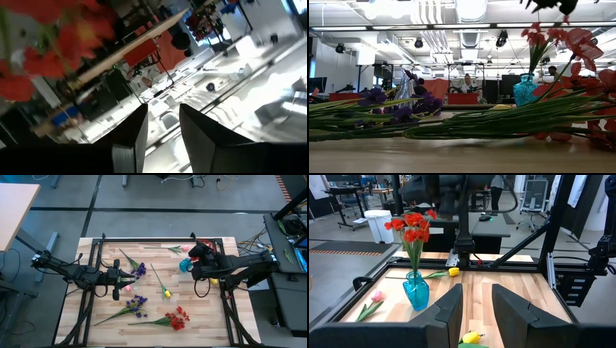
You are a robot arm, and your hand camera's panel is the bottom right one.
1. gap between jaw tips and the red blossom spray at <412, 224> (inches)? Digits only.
15.5
